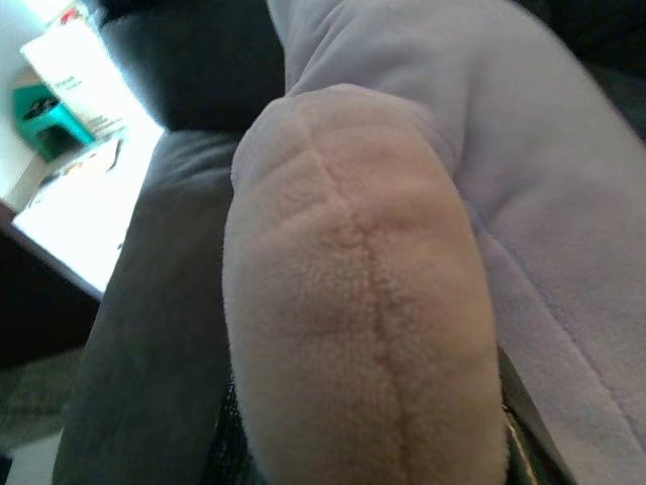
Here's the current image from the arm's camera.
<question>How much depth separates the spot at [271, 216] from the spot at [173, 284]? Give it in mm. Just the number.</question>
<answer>350</answer>
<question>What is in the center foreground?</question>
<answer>A fuzzy pinkish-beige plush item with a seam.</answer>
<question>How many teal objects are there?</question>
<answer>There is one teal object.</answer>
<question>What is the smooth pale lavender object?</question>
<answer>A soft, stuffed fabric item, like a cushion or plush.</answer>
